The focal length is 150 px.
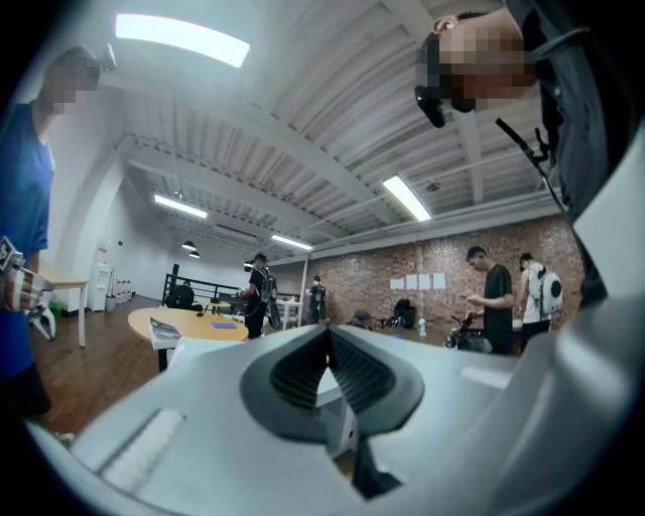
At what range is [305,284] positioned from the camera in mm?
4602

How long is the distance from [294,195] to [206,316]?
2331mm

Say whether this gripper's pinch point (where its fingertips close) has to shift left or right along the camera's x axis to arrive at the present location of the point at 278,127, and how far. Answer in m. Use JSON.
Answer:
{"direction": "left", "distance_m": 0.455}

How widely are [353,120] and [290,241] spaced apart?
282.0cm

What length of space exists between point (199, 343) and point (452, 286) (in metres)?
3.04

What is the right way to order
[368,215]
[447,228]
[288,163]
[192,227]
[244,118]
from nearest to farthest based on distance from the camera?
[244,118] < [288,163] < [447,228] < [368,215] < [192,227]

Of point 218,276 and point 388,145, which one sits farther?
point 218,276

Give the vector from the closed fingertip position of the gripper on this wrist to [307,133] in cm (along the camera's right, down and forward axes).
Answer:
(-16.2, -140.2, 137.1)

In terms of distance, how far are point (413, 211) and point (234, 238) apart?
4.55 m

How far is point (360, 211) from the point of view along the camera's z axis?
2996 millimetres

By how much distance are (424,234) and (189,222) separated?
5.84m

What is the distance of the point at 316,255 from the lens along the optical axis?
485.9 cm

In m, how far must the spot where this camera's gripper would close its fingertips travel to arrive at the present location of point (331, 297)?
4.07

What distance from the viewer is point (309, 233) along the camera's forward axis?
13.759 feet

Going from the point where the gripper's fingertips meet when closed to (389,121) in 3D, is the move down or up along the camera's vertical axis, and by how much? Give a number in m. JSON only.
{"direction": "up", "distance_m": 1.393}

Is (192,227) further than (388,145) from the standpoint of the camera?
Yes

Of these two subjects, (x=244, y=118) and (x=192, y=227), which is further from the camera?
(x=192, y=227)

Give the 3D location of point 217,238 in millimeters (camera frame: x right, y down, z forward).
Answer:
(-3066, -361, 3937)

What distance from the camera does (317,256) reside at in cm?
483.5

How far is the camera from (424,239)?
2.58 m

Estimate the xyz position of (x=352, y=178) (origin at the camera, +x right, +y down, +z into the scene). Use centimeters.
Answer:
(43.8, -102.0, 200.6)

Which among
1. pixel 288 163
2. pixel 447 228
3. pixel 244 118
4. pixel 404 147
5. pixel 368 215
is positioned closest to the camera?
pixel 244 118

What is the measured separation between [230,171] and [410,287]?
378.4cm

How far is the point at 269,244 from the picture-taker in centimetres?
451.3

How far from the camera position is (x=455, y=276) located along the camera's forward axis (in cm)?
202.2

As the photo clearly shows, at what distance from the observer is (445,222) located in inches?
85.41

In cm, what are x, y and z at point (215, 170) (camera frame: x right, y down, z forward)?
(-177.9, -134.0, 205.5)
